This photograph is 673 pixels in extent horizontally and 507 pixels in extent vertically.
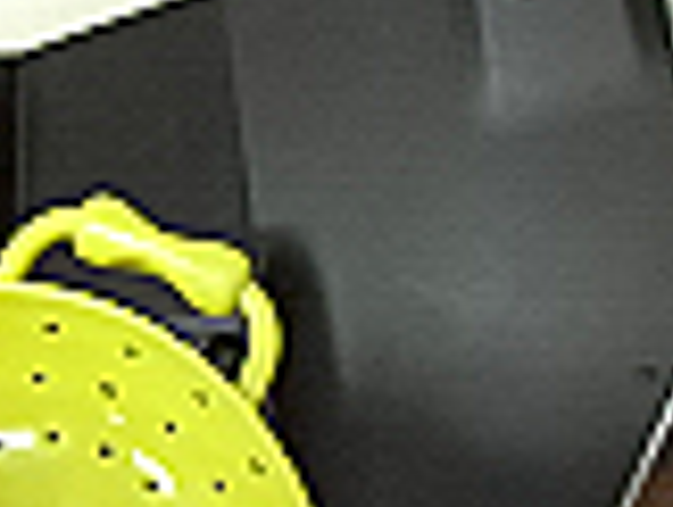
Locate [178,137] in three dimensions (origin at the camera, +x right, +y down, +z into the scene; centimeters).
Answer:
(-10.5, -7.7, 49.3)

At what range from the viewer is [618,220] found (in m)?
0.39

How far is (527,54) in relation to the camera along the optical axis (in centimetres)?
41.7

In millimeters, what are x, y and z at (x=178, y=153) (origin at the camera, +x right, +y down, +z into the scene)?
(-104, -66, 490)

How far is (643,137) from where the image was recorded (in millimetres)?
397

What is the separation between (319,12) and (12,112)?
0.25 metres

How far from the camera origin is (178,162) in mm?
488

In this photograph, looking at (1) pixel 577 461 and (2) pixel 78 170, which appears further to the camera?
(2) pixel 78 170

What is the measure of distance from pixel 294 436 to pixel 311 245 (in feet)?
0.34

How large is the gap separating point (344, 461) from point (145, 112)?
27.4 centimetres

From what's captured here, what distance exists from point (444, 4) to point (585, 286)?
16.9cm

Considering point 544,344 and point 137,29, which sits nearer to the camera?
point 544,344

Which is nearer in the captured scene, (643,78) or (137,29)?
(643,78)

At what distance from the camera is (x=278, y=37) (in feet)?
1.47

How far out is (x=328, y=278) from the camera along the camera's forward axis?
411 mm

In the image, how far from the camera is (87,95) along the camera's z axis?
52.7 centimetres

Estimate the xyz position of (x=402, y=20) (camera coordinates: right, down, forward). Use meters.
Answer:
(0.034, -0.127, 0.434)

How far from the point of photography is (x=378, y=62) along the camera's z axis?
1.421 ft

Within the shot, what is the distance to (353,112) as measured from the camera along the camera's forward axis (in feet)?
1.41

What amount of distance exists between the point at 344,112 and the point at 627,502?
0.24 metres

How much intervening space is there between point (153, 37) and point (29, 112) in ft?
0.36
